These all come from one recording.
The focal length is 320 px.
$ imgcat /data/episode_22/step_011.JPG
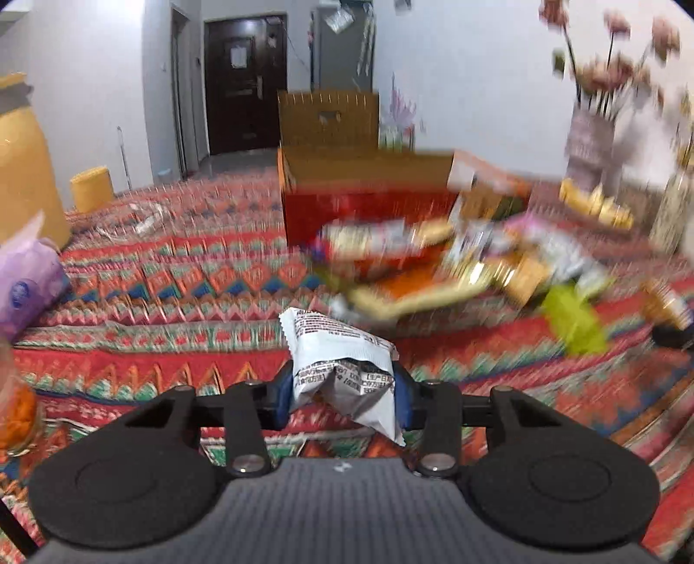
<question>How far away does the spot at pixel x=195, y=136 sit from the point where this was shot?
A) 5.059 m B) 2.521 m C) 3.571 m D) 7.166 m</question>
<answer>C</answer>
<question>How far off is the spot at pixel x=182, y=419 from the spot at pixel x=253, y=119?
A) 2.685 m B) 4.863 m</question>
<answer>B</answer>
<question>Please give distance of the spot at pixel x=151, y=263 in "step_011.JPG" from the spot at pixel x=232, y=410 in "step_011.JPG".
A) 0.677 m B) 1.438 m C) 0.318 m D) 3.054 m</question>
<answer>C</answer>
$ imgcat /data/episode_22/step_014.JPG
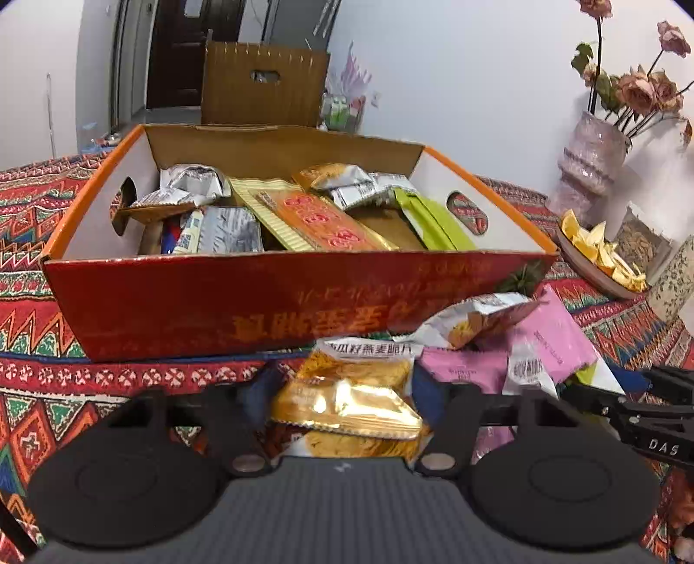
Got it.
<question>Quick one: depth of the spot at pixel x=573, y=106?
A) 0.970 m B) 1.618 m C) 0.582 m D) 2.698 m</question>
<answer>C</answer>
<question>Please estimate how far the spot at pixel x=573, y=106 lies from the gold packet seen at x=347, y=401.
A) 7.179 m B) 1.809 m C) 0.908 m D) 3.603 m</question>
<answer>C</answer>
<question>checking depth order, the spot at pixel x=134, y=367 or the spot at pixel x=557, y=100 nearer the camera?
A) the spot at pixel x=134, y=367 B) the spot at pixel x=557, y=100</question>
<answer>A</answer>
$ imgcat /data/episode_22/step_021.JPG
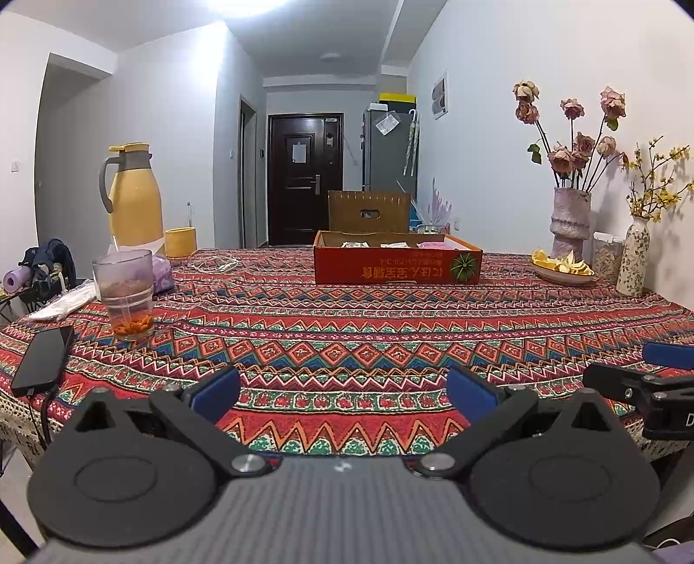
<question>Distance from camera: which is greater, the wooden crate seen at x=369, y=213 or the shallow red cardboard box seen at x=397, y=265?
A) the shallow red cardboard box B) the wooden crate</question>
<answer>B</answer>
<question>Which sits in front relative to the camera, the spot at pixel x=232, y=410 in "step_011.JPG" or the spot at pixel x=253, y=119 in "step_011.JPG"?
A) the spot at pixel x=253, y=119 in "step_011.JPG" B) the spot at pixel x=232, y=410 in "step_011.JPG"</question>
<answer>B</answer>
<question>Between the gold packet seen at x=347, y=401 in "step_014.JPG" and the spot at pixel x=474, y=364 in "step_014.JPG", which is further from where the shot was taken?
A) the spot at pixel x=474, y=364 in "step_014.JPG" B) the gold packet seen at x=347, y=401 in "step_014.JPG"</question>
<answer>A</answer>
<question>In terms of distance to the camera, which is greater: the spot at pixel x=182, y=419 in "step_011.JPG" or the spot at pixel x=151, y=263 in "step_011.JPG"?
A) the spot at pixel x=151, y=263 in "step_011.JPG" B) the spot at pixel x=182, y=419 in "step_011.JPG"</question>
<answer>A</answer>
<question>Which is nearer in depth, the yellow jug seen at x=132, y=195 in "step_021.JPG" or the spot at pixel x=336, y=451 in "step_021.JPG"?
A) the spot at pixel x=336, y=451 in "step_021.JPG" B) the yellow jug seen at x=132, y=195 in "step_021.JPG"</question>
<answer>A</answer>
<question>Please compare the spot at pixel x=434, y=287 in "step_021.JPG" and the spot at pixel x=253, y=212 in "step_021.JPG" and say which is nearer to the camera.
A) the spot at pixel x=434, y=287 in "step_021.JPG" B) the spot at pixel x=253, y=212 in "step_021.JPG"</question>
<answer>A</answer>
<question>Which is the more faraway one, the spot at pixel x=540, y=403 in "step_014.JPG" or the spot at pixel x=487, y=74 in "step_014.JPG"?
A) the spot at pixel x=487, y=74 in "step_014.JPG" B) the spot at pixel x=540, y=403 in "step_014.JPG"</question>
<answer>A</answer>
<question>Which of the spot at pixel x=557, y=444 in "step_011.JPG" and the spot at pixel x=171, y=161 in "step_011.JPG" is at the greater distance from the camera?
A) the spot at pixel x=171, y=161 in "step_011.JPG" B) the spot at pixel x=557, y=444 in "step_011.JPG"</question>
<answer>A</answer>
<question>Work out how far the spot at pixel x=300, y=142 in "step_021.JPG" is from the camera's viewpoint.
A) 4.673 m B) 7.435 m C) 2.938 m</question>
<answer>A</answer>
